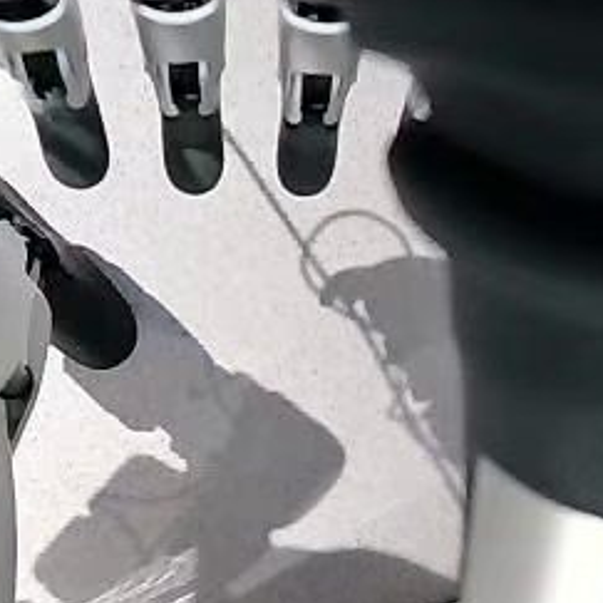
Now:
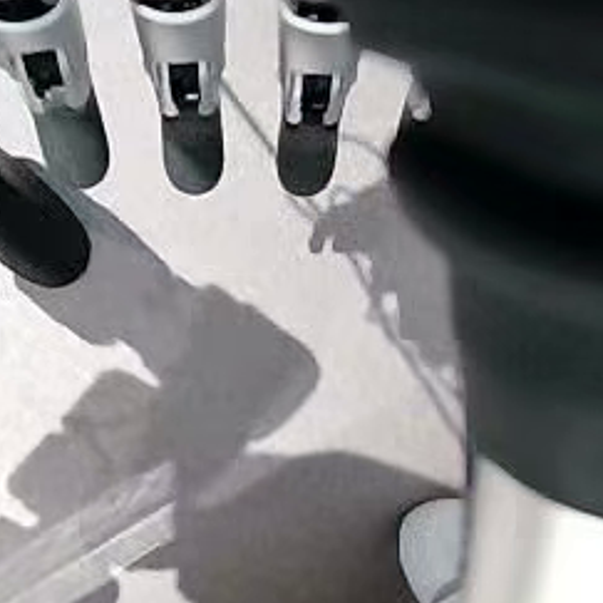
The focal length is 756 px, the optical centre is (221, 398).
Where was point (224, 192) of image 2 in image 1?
[267, 287]
